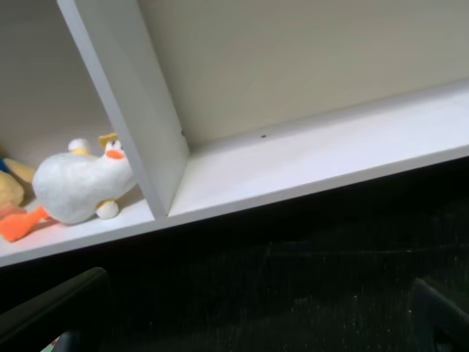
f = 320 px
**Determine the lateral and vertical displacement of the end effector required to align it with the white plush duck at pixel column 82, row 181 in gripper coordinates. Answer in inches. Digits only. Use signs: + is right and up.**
-7.4, -3.2

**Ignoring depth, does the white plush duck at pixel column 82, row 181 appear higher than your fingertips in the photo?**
yes

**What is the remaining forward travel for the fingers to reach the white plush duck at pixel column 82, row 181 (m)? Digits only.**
0.206

